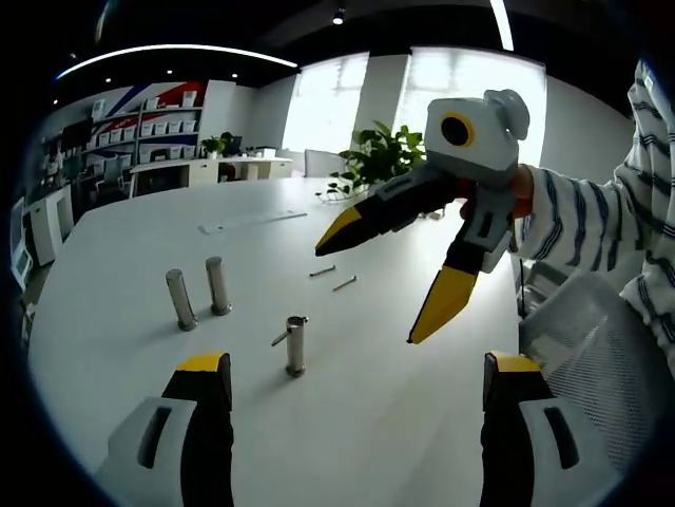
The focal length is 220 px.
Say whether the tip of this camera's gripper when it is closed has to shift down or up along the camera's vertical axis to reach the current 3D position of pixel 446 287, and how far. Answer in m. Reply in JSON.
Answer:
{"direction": "up", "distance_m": 0.041}

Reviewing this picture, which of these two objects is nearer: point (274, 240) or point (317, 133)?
point (274, 240)

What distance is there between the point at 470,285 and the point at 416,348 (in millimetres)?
145

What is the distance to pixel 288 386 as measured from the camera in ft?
0.546

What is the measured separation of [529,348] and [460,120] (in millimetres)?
358

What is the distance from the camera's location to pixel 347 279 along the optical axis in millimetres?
345

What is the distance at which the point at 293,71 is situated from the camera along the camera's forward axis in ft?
10.244

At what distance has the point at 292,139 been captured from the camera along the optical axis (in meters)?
3.565

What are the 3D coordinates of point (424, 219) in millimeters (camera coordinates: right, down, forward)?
(285, -157, 845)

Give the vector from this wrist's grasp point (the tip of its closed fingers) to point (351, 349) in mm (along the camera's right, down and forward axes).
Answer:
(-4, 36, 106)

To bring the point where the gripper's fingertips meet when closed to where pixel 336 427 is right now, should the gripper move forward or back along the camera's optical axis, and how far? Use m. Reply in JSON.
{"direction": "forward", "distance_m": 0.024}

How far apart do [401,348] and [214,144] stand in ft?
10.818

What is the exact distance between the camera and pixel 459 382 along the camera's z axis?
0.193 metres

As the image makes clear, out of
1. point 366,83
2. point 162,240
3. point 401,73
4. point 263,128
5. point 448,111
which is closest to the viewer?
point 448,111

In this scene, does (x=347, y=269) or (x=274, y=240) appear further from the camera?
(x=274, y=240)

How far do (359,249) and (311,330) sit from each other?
9.70 inches

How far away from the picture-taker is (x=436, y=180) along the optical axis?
16.9 cm

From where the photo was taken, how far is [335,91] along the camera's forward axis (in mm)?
2814

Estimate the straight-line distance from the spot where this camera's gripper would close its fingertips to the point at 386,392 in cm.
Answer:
9.4

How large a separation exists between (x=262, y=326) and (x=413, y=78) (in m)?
3.086

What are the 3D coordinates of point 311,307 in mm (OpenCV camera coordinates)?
(-50, 60, 268)

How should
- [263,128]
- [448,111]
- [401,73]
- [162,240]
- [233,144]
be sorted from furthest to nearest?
1. [263,128]
2. [233,144]
3. [401,73]
4. [162,240]
5. [448,111]

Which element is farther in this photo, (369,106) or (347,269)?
(369,106)

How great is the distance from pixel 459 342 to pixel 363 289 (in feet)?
0.514

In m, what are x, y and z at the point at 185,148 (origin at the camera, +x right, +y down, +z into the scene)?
(-3.452, -2.272, 3.212)

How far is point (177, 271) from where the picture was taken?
169 mm

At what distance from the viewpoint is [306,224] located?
53.2cm
